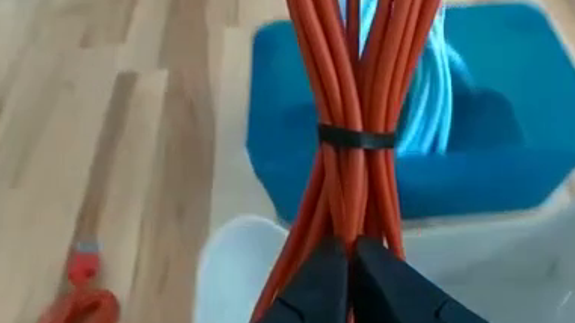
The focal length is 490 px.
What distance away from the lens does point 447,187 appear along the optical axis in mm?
260

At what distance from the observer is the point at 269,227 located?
0.701 feet

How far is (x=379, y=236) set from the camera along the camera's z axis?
0.361ft

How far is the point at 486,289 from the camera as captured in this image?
0.256m

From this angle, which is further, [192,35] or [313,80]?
[192,35]

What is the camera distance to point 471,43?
13.19 inches

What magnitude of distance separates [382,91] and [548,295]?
20.6 cm

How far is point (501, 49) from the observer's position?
1.092ft

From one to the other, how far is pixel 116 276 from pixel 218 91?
0.166 metres

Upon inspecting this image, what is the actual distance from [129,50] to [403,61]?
1.250ft

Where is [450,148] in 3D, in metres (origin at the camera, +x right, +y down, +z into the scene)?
(0.112, -0.009, 0.330)

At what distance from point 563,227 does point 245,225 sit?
0.482ft

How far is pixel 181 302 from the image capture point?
276 mm

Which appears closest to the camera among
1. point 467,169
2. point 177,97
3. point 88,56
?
point 467,169

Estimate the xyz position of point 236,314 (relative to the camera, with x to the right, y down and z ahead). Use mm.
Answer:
(-22, 66, 210)

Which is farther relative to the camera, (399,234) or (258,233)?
(258,233)

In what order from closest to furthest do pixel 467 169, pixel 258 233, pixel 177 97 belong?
pixel 258 233 → pixel 467 169 → pixel 177 97

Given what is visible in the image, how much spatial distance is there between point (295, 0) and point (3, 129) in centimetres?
36.2

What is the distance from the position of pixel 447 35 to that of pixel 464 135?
69 mm

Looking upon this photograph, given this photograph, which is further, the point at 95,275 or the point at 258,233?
the point at 95,275

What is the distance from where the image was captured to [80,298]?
27.0 cm

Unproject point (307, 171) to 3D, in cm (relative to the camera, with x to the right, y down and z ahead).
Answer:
(1.0, 0.5, 24.9)

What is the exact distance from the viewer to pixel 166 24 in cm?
46.0
